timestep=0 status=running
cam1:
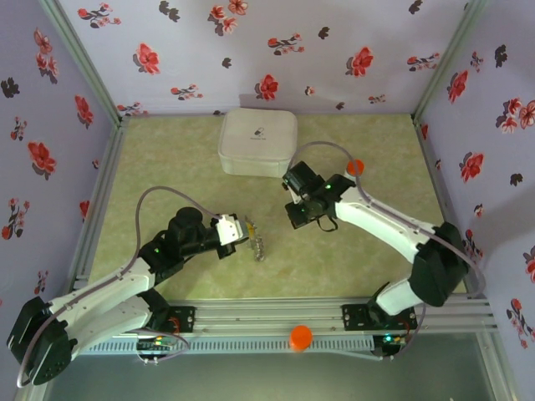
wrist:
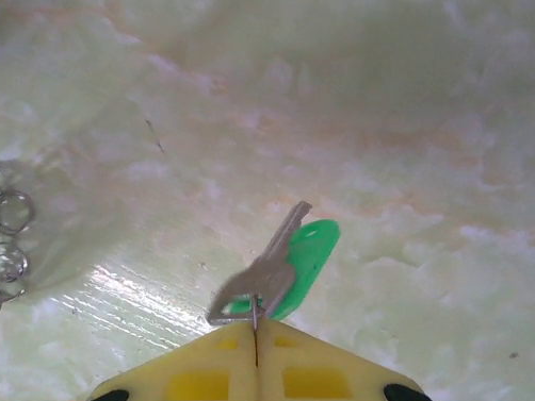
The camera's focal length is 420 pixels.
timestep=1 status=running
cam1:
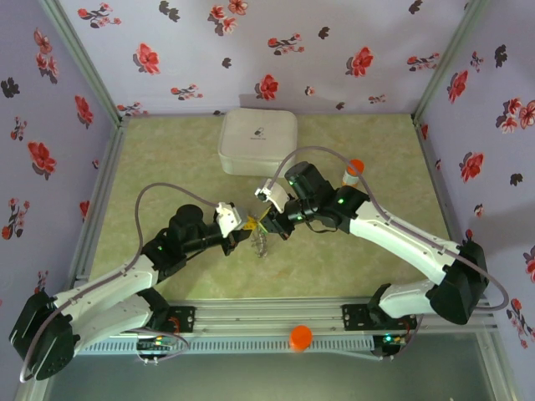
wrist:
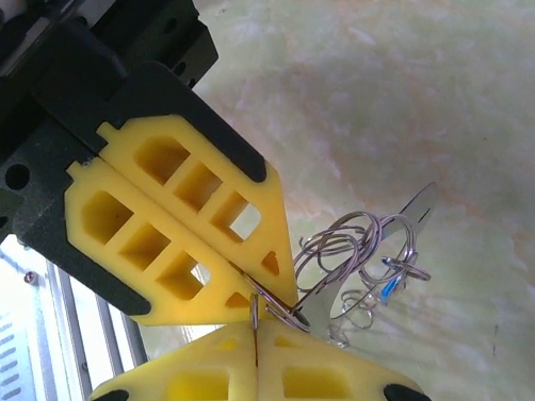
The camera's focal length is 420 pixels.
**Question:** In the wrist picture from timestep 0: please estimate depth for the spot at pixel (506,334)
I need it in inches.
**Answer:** 8.6 in

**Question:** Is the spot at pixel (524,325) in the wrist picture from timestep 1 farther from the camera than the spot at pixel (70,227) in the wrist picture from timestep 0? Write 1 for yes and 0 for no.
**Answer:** 1

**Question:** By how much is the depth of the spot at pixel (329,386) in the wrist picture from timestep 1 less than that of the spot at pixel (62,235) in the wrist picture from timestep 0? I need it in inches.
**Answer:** 5.5 in

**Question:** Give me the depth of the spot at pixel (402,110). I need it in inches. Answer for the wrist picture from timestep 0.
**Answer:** 8.1 in

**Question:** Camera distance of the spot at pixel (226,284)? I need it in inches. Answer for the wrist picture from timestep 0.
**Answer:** 8.6 in

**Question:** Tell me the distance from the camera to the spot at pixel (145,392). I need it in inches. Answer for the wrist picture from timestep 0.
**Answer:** 2.5 in

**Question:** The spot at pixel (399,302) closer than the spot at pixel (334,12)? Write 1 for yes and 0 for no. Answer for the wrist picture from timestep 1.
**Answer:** 1

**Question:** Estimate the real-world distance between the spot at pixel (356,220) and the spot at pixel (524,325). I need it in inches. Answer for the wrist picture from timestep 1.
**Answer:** 4.7 in

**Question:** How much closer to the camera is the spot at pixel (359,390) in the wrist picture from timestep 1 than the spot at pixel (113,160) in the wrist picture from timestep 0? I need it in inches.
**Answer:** 5.7 in

